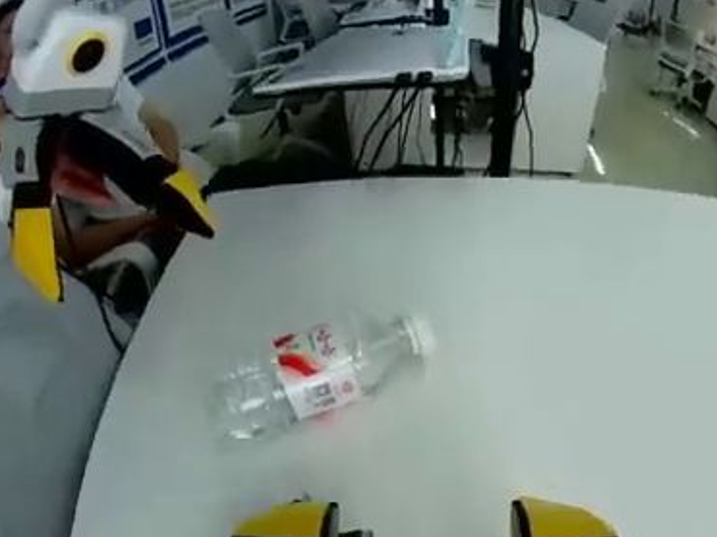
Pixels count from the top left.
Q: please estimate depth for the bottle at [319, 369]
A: Somewhere near 0.264 m.
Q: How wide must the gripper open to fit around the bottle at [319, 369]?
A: 0.057 m
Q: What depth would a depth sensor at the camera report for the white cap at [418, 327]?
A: The depth is 0.302 m.
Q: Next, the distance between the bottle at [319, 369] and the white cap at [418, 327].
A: roughly 0.081 m
